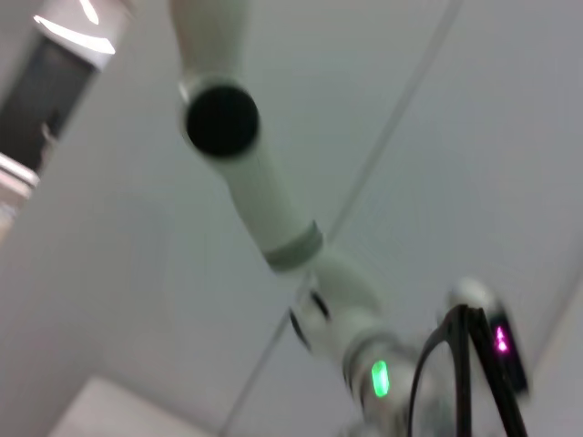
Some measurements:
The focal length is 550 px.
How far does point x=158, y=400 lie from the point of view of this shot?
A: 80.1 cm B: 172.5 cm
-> A
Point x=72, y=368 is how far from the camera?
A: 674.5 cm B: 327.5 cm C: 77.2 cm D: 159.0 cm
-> C
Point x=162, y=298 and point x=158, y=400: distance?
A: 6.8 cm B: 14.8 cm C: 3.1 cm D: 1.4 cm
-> B
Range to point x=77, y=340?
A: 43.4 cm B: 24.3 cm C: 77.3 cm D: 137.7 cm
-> C
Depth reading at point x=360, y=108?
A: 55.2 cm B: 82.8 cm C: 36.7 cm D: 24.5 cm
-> B
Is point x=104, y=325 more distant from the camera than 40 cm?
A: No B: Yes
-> B
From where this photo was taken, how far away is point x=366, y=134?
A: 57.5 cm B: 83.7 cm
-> B
